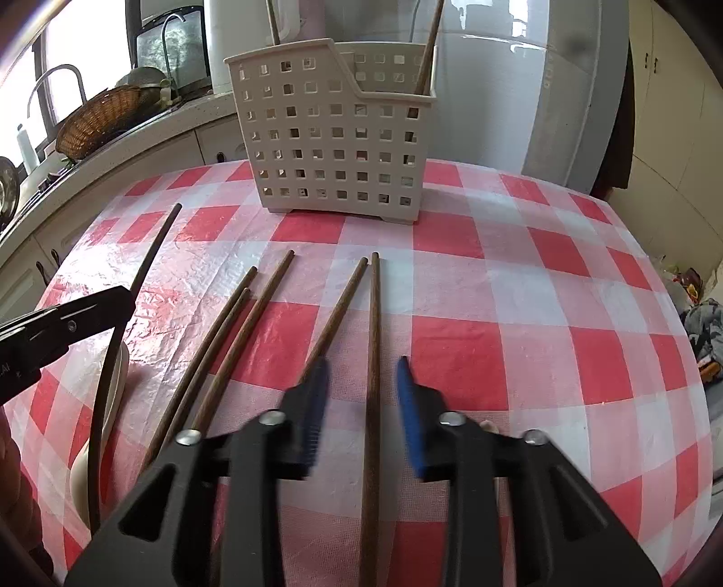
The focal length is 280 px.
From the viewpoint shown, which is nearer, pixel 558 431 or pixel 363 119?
pixel 558 431

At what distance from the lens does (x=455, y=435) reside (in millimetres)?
70

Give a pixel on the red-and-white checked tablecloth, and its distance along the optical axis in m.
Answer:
[520,280], 0.182 m

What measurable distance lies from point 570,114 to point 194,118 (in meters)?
0.634

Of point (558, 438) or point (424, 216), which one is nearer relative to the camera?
point (558, 438)

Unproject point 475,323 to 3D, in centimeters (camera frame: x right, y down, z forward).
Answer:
(6.9, 1.5, 16.0)

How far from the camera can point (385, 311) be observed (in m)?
0.167

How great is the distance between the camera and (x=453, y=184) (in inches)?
10.58

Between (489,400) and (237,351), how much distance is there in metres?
0.141

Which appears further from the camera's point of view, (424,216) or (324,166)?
(424,216)

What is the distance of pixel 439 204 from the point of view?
0.795ft

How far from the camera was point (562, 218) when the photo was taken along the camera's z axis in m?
0.241

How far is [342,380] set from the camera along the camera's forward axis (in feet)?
0.457

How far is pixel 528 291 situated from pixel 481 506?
0.551 ft

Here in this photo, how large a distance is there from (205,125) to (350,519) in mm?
548

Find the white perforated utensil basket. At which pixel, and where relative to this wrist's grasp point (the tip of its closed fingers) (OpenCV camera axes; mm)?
(335, 140), offset (-21, -147, 44)

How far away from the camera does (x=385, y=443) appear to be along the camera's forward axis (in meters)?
0.119

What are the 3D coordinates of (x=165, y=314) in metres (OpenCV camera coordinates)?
(-0.144, 0.012, 0.166)

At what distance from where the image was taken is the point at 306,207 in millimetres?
226
